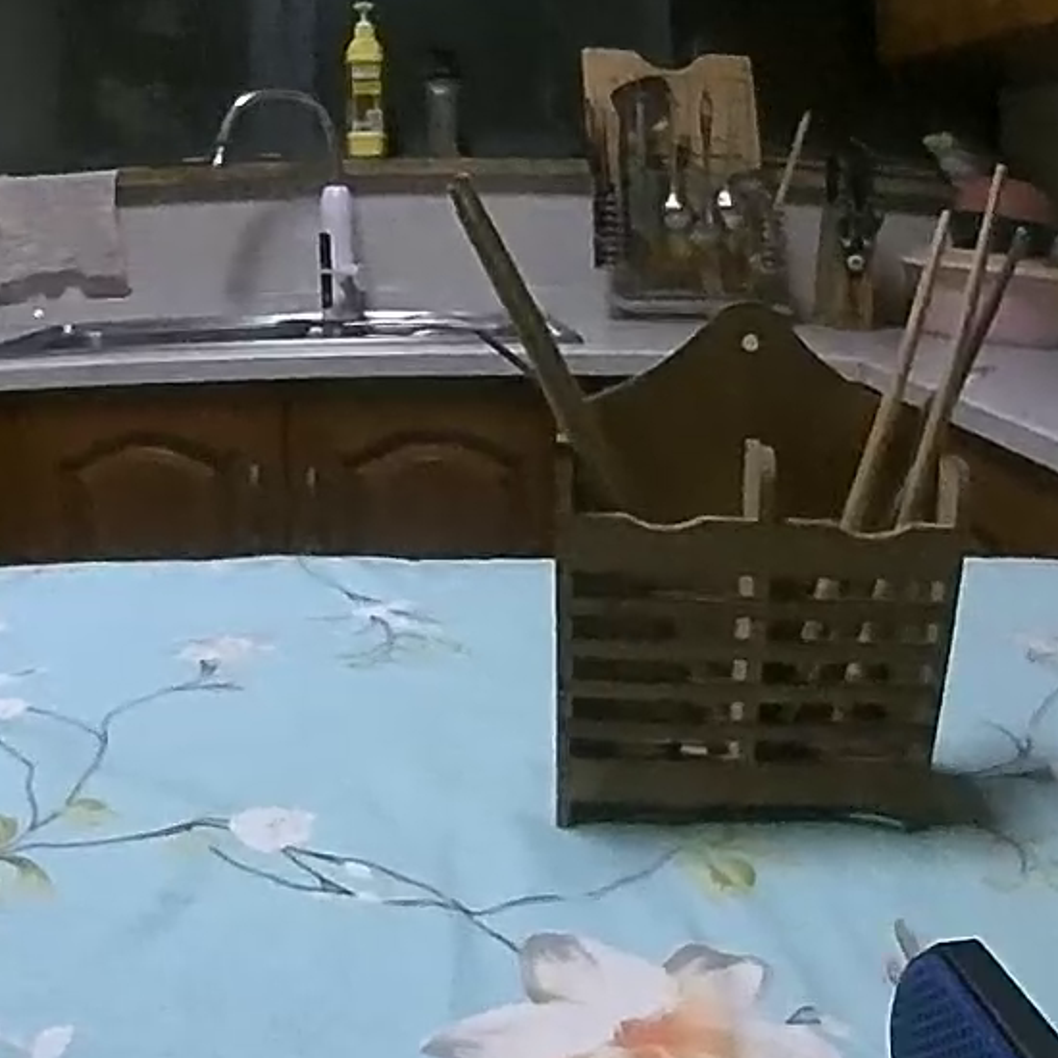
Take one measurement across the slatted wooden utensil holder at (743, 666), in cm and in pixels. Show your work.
Physical span ≈ 19.2 cm
Opposite edges: (760, 308), (760, 816)
Span in the image = 816 - 308 = 508 px
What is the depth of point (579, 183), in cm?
181.6
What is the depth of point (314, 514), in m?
1.450
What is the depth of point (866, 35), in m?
1.845
